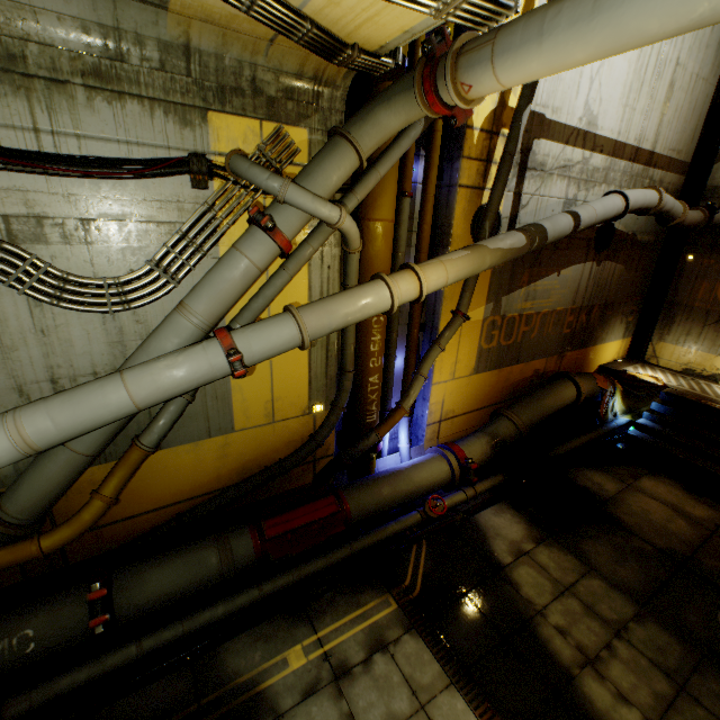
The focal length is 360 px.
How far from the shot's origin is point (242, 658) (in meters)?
4.62

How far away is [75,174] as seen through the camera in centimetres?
392

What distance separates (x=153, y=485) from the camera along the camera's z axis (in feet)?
18.1

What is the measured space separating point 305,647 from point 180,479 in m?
3.01

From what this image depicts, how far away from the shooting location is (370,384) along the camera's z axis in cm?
679

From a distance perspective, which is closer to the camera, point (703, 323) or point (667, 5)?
point (667, 5)

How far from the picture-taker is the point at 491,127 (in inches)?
259

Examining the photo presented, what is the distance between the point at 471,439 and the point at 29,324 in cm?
773

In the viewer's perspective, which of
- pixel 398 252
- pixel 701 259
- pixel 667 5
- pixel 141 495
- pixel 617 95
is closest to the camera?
pixel 667 5

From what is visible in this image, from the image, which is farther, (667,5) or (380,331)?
(380,331)

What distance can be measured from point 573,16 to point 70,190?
4983 millimetres

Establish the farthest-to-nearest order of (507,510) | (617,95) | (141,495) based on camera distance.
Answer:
(617,95), (507,510), (141,495)

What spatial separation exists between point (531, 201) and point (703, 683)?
27.0 feet

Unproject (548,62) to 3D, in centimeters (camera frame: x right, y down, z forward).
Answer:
(158, -249, 301)

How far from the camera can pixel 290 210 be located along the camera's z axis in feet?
14.8

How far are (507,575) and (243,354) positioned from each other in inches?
216

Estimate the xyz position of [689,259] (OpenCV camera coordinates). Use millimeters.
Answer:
(10319, -3157, 11289)

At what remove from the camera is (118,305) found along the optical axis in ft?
14.7

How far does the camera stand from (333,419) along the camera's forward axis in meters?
6.59

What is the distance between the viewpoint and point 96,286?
14.1ft

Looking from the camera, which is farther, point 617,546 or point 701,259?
point 701,259

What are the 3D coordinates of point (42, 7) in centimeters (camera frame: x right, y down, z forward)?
(-295, -328, 334)

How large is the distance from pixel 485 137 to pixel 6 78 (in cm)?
664
